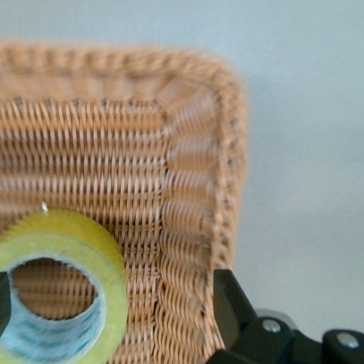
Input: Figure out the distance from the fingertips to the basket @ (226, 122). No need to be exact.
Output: 106 millimeters
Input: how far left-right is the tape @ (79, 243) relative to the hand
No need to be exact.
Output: left 23 millimeters
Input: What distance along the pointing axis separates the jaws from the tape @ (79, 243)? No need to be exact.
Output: 55 millimeters
